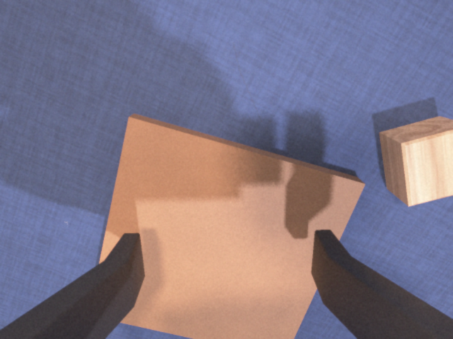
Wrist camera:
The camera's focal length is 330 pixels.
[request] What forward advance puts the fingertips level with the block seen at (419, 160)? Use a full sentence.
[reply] In the gripper's forward direction, the gap from the tips to the block seen at (419, 160) measures 7 millimeters.
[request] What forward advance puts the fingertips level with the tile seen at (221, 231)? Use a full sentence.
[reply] In the gripper's forward direction, the gap from the tips to the tile seen at (221, 231) measures 19 millimeters.
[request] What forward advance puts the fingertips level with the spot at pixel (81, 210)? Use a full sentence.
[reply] In the gripper's forward direction, the gap from the tips to the spot at pixel (81, 210) measures 27 millimeters.
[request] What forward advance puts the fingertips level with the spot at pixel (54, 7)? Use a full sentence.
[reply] In the gripper's forward direction, the gap from the tips to the spot at pixel (54, 7) measures 29 millimeters.
